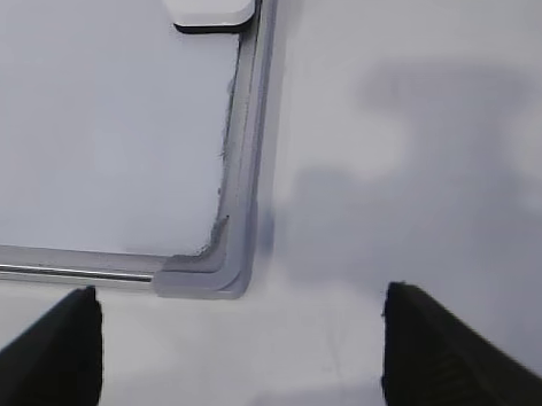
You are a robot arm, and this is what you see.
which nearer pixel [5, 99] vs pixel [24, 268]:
pixel [24, 268]
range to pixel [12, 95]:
372 millimeters
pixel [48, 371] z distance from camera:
90 millimeters
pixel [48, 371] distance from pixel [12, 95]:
328 millimeters
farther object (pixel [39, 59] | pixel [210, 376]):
pixel [39, 59]
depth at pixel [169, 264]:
306 millimeters
